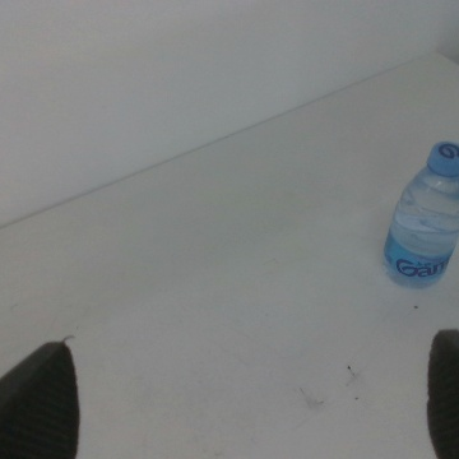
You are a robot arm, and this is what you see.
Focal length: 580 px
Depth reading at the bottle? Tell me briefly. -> The bottle is at a depth of 514 millimeters.
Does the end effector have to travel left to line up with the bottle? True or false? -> False.
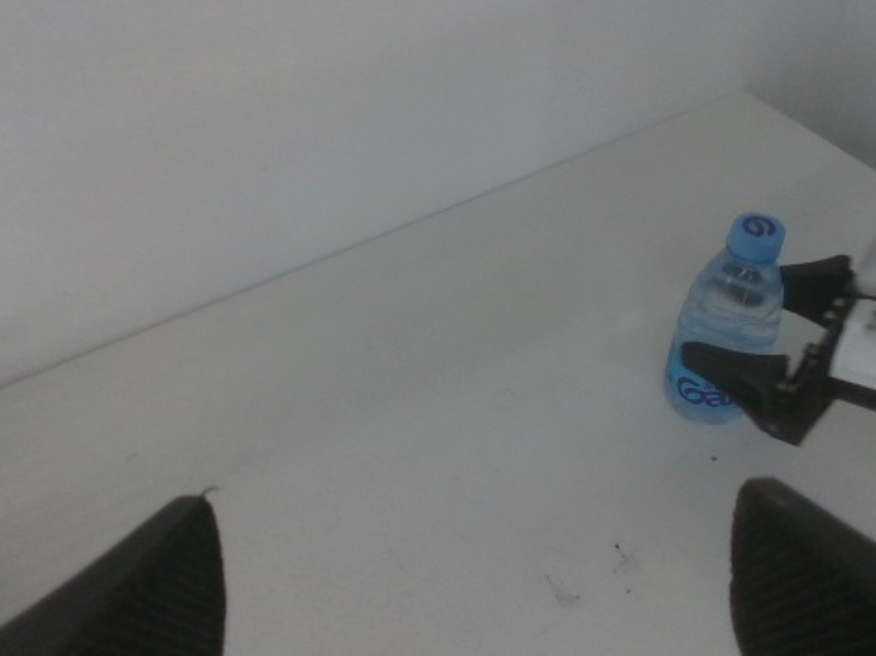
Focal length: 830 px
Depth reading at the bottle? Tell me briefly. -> The bottle is at a depth of 512 millimeters.
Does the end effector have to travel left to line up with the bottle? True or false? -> False.
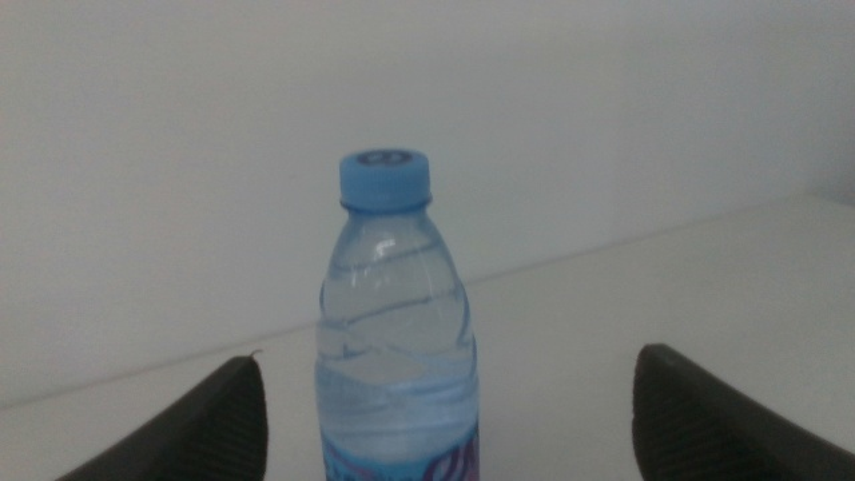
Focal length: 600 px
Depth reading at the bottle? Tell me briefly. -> The bottle is at a depth of 201 millimeters.
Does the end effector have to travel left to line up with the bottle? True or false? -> True.
